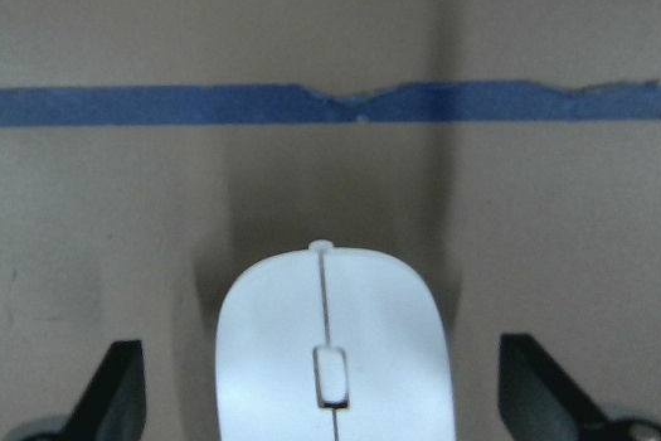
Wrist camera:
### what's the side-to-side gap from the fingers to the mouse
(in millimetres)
2 millimetres right

